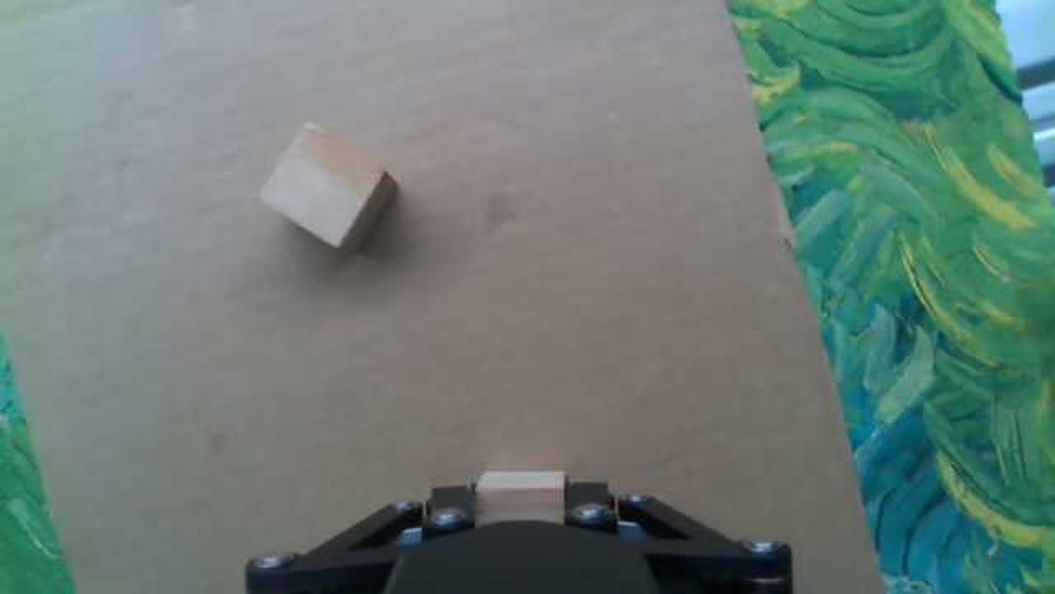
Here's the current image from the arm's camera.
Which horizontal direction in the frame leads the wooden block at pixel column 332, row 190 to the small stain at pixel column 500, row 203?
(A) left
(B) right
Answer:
(B) right
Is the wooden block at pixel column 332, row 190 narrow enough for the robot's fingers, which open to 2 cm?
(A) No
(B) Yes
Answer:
(A) No
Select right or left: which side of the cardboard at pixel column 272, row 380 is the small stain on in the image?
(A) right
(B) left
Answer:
(A) right
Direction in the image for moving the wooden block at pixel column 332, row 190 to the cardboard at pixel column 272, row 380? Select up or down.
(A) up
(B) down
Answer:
(B) down
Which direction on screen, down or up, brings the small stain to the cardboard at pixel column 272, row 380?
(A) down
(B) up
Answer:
(A) down
